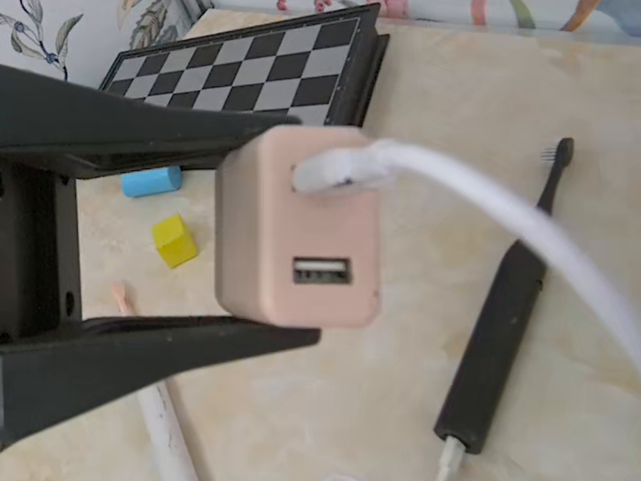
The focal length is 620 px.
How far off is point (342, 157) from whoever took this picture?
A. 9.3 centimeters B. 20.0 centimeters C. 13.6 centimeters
C.
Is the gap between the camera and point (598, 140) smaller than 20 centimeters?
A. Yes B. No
B.
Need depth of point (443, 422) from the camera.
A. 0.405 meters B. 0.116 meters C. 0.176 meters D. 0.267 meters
A.
